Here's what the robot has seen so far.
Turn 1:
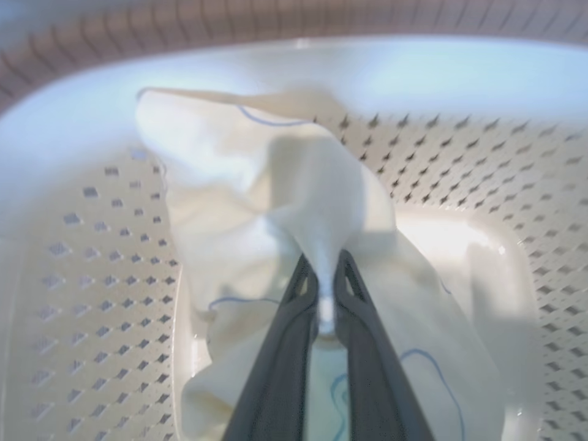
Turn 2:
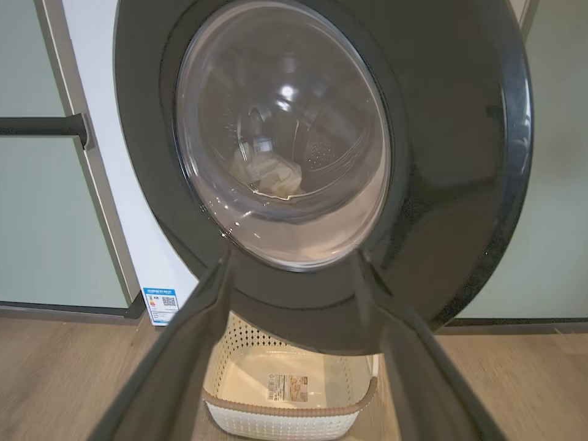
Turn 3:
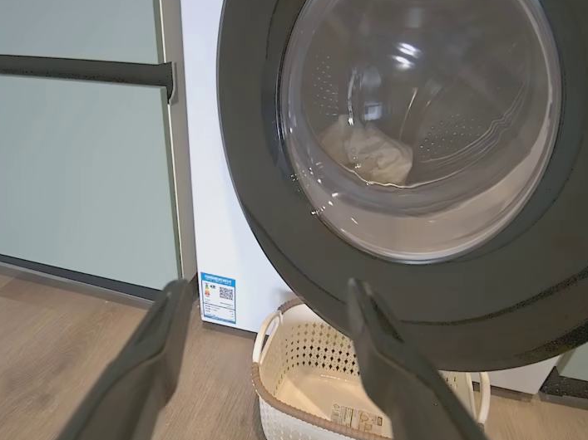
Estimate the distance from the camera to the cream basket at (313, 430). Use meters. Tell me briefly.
It's about 0.479 meters away.

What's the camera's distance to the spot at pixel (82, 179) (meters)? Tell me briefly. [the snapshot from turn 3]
It's roughly 0.681 meters from the lens.

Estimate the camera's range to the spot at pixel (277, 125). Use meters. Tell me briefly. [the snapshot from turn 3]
0.537 meters.

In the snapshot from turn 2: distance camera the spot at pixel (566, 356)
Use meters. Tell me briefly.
About 0.684 meters.

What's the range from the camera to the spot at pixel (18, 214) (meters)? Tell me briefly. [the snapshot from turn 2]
About 0.530 meters from the camera.

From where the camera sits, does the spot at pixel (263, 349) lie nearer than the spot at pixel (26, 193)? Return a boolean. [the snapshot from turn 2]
False

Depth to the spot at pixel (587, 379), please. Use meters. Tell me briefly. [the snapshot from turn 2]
That's 0.631 meters.

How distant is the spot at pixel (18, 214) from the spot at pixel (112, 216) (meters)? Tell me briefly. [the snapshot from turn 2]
I'd say 0.170 meters.

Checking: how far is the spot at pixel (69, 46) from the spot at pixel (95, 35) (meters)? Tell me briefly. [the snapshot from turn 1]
Looks like 0.009 meters.

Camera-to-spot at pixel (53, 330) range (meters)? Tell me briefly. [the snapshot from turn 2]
Maybe 0.730 meters.

